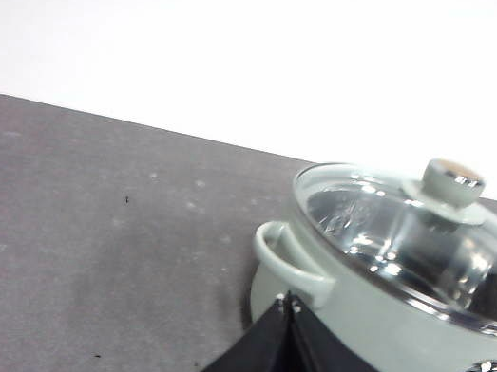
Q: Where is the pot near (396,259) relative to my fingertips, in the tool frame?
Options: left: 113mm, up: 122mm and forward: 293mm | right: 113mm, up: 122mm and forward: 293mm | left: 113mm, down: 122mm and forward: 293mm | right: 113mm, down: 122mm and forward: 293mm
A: right: 113mm, down: 122mm and forward: 293mm
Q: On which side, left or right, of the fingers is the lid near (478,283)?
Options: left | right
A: right
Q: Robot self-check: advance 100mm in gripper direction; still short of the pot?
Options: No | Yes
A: Yes
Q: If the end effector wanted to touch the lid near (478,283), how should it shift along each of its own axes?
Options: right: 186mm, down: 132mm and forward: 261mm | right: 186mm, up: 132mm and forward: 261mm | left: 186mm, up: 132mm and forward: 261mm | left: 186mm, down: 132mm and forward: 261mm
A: right: 186mm, down: 132mm and forward: 261mm
